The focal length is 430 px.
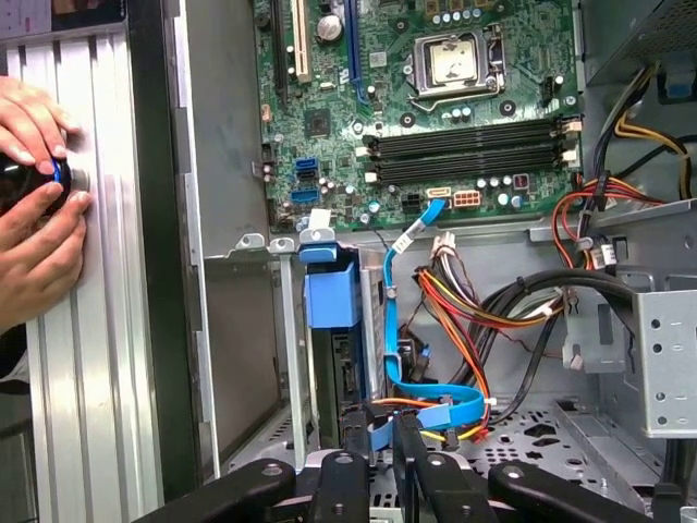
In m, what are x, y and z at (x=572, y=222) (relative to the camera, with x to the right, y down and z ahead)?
(0.168, -0.033, 0.321)

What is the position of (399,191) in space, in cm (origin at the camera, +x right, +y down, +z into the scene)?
(4.1, -6.0, 34.4)

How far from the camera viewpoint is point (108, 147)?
1.360 ft

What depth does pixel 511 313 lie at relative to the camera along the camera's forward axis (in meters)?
0.326

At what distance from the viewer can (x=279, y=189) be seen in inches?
14.33

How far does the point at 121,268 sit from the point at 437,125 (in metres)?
0.318

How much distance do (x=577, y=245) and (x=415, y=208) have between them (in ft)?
0.392

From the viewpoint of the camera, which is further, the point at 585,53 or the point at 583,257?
the point at 585,53

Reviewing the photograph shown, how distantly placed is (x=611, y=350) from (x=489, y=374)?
0.095 metres

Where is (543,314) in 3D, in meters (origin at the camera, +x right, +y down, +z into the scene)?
(0.129, 0.031, 0.283)

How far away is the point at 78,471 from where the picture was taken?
1.388 feet

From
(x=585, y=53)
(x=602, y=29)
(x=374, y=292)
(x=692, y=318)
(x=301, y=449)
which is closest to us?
(x=692, y=318)

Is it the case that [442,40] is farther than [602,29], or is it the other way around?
[442,40]

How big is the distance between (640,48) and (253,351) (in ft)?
1.091

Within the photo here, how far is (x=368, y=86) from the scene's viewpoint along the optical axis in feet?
1.147

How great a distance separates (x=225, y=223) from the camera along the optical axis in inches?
11.56

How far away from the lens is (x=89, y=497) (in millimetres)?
421

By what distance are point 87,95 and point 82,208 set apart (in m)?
0.114

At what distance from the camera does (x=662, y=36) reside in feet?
0.854

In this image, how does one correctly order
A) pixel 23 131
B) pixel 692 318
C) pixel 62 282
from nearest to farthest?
pixel 692 318 < pixel 23 131 < pixel 62 282

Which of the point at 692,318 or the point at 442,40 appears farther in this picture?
the point at 442,40

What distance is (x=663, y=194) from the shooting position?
31.8 cm

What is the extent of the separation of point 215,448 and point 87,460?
30.2 cm
